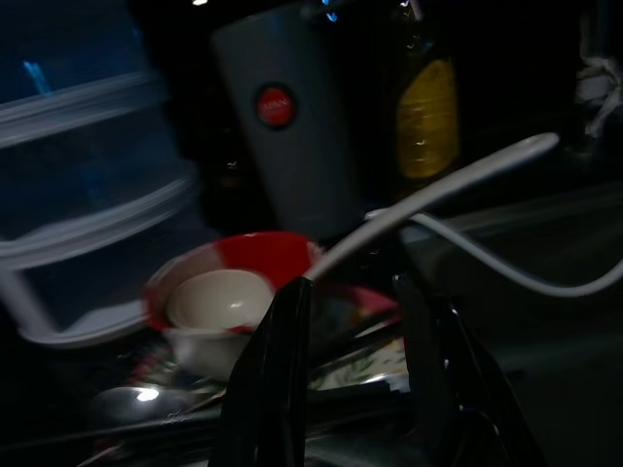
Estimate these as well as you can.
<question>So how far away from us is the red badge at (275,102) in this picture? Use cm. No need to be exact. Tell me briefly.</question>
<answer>In camera coordinates, the red badge at (275,102) has a depth of 38 cm.</answer>
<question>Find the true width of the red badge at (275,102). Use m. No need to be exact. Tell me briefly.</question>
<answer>The physical width of the red badge at (275,102) comes out to 0.04 m.</answer>
